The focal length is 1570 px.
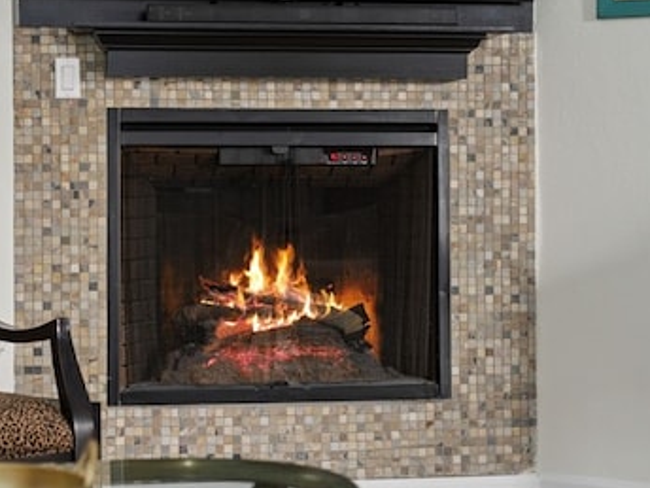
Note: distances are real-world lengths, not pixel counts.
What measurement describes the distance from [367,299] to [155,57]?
93 centimetres

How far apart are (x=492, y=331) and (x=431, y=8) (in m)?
0.94

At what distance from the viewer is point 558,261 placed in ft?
14.8

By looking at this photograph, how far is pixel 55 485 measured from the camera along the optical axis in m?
2.00

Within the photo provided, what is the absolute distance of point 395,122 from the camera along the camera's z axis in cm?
443

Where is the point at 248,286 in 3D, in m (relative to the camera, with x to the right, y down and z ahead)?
(-0.22, 0.12, 4.47)

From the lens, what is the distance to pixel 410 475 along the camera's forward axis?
14.6 feet

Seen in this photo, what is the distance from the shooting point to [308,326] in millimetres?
4500

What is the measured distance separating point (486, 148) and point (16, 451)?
1.88 metres

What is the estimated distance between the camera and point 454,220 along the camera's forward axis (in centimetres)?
448

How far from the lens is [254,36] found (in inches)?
166

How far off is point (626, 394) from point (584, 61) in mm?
946

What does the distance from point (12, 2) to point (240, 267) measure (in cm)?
97

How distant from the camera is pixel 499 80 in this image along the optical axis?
4.50 metres

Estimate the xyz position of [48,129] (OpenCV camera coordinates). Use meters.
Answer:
(-0.76, -0.31, 4.26)

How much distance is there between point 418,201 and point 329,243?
282mm

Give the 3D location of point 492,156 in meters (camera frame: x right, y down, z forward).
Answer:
(0.48, -0.25, 4.50)

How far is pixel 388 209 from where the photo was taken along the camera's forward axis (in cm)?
452
